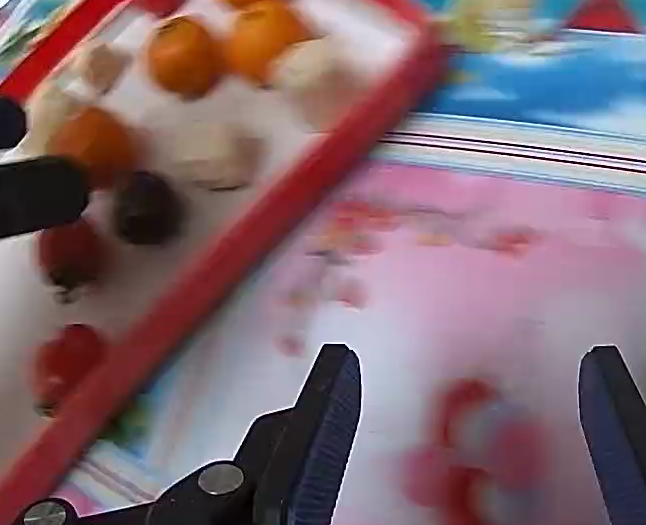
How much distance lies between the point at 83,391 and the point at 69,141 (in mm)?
109

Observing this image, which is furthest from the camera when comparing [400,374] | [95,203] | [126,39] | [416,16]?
[126,39]

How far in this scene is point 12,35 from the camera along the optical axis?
1.237 ft

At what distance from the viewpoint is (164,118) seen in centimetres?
26.6

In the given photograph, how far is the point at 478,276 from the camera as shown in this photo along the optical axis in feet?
0.588

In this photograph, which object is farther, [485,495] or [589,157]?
[589,157]

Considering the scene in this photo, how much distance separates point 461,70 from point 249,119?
86mm

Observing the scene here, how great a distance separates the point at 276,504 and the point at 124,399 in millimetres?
138

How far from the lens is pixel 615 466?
3.34 inches

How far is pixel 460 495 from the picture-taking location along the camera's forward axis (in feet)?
0.508

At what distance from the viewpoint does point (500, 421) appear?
15.9 cm

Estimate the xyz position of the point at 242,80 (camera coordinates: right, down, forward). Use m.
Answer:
(-0.036, -0.076, 0.255)

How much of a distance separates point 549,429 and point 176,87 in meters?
0.198

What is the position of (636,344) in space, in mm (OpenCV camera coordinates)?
(84, 24, 151)

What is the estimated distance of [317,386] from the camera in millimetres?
107

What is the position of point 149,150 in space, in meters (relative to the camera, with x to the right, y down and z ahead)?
(-0.078, -0.047, 0.261)

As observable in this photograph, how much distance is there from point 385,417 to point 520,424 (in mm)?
39

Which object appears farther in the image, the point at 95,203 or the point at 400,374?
the point at 95,203

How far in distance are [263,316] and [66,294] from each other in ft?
0.322

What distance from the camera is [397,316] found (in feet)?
0.607

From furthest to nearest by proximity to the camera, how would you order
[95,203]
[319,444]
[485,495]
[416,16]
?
[95,203], [416,16], [485,495], [319,444]

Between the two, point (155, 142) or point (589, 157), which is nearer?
point (589, 157)

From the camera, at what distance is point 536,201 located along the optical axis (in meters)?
0.181
